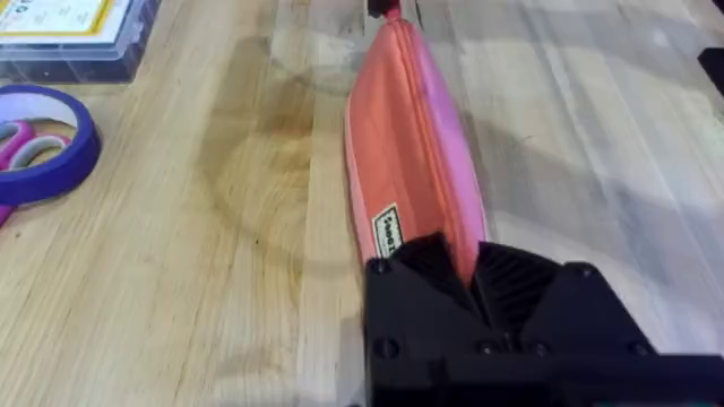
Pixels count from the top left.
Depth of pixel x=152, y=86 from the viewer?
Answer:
About 362 mm.
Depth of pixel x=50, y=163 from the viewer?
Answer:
About 279 mm.
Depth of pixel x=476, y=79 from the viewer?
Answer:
About 383 mm.
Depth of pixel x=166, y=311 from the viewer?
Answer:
About 255 mm.
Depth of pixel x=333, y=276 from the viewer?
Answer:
About 272 mm.
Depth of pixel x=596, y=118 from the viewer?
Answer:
About 362 mm.
